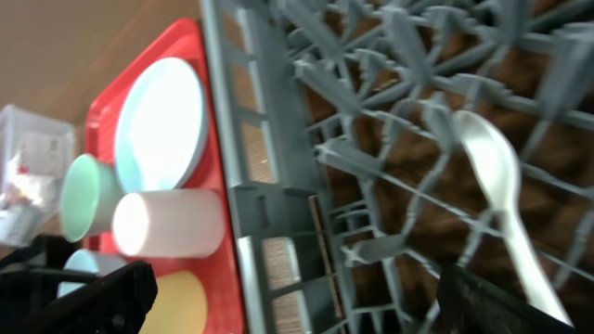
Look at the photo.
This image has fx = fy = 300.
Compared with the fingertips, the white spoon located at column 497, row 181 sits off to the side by 0.105 metres to the right.
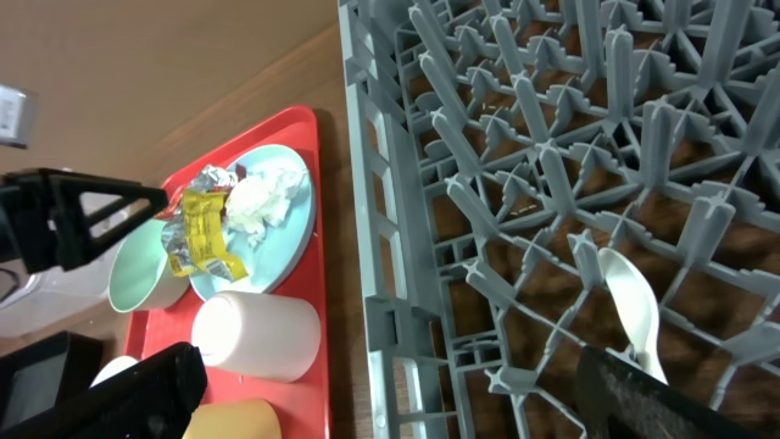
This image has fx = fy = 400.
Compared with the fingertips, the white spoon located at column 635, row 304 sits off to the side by 0.128 metres to the right.
